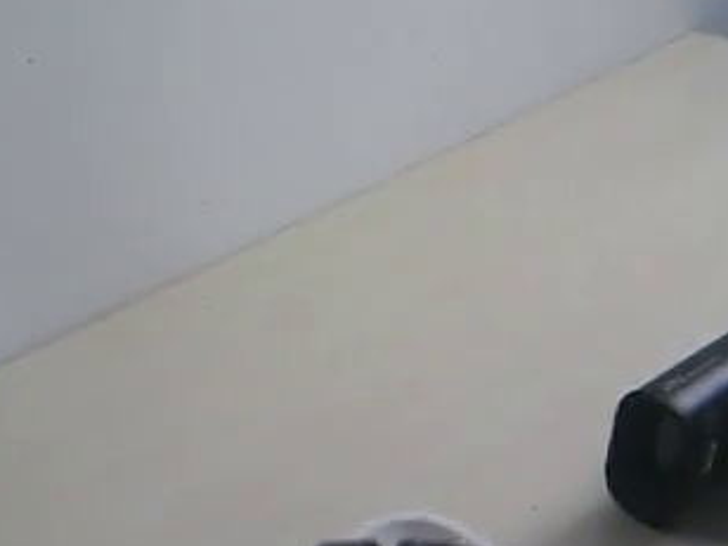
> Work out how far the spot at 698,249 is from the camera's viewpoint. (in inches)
Somewhere near 28.5in.
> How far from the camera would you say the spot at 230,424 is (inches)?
I'd say 24.1in.
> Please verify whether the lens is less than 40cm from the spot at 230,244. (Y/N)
N
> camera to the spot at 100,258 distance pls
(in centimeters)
Maybe 71.4cm.
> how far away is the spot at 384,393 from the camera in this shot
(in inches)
Maybe 24.6in.
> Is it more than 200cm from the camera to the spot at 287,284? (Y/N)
N
